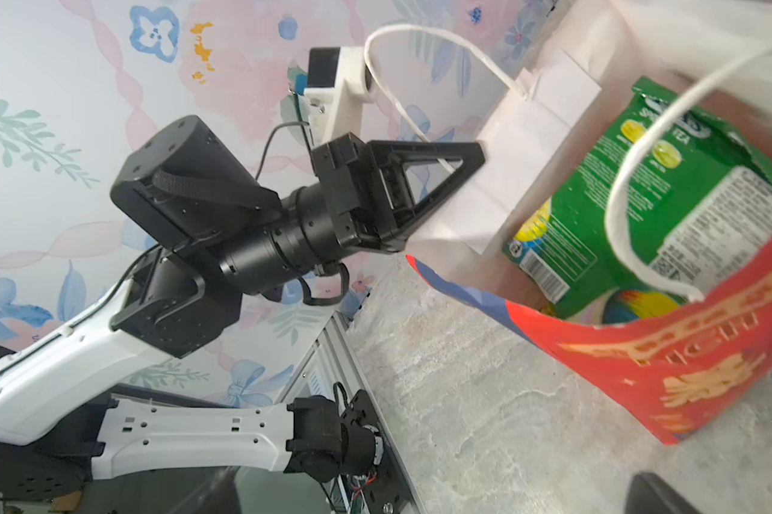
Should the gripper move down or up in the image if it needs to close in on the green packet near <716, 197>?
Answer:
up
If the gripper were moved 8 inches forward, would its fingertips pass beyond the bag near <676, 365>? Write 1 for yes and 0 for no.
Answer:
1
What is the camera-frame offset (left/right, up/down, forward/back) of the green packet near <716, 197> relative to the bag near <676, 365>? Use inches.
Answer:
right: 1.4, up: 3.2, forward: 0.8
